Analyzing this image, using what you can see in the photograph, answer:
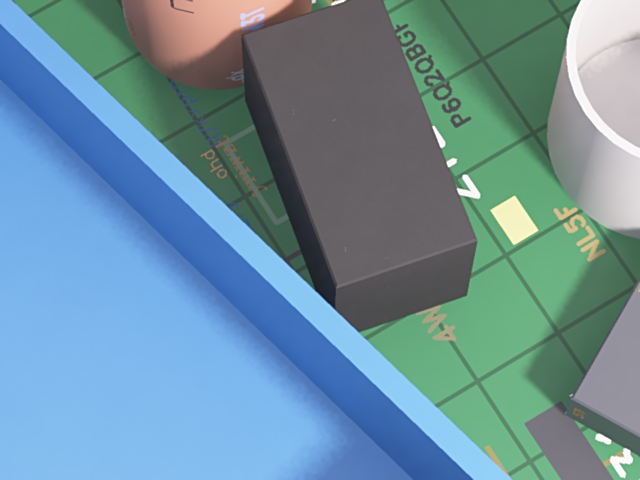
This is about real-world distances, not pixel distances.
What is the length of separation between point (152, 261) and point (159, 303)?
1.6cm

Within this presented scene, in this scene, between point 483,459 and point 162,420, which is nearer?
point 483,459

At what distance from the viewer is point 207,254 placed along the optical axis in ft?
3.017

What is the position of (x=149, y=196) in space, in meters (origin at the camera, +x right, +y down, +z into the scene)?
(-0.060, -0.015, 0.924)

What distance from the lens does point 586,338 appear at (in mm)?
949

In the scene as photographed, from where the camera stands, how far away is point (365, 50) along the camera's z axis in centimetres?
91.4

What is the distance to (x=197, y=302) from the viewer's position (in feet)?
3.115

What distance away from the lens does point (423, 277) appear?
911 mm

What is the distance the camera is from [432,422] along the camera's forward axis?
2.827ft

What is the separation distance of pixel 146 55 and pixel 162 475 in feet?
0.517

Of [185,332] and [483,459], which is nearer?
[483,459]

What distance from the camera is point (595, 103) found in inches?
38.33

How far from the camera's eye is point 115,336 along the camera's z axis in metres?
0.945

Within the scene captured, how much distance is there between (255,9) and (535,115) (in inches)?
4.97

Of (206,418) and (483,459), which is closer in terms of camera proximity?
(483,459)

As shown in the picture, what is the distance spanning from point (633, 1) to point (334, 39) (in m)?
0.113

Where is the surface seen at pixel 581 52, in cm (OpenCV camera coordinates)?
(9.5, -6.8, 95.7)
